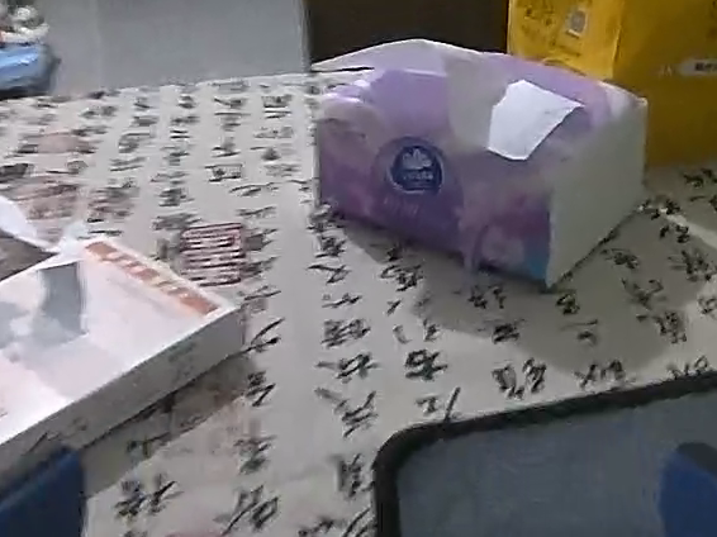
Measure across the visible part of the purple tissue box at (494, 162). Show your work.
Real size: about 15.9 cm
Edge pixels: (318, 115), (638, 201)
Size in pixels = sqrt((638 - 318)^2 + (201 - 115)^2) = 331 px
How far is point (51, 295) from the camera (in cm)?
37.5
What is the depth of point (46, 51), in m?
2.68
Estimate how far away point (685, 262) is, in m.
0.42
